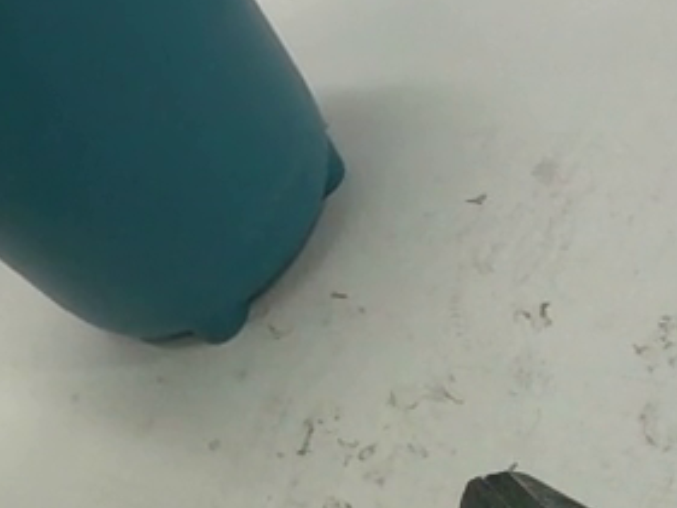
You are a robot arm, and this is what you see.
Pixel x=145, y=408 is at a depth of 625 millimetres.
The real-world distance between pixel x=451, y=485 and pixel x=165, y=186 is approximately 209 millimetres.
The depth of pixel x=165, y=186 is 543 millimetres.
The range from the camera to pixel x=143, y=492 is 578 millimetres.
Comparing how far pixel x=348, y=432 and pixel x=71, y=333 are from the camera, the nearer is pixel x=348, y=432.
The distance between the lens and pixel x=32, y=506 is 618 millimetres.
